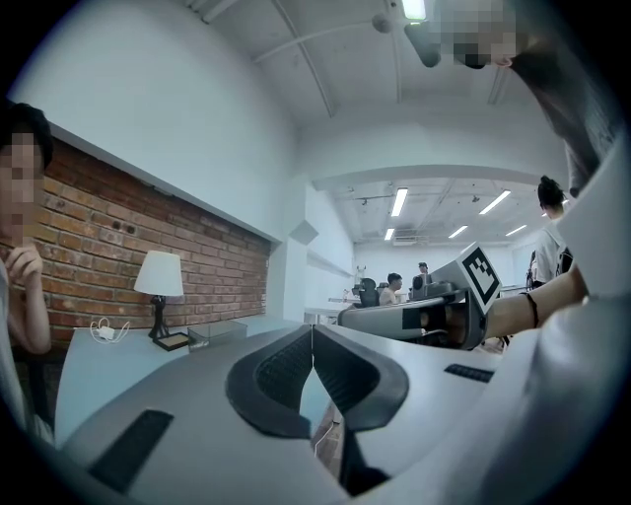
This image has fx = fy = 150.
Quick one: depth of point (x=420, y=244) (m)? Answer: About 4.63 m
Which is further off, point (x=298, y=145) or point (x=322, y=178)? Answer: Point (x=298, y=145)
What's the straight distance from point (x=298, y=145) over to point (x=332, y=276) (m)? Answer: About 2.79 m
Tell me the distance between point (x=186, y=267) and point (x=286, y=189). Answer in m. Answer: About 1.16 m
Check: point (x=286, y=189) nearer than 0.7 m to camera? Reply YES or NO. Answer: NO
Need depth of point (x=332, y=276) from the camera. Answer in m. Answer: About 3.55 m
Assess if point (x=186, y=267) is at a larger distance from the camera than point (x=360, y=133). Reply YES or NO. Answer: NO
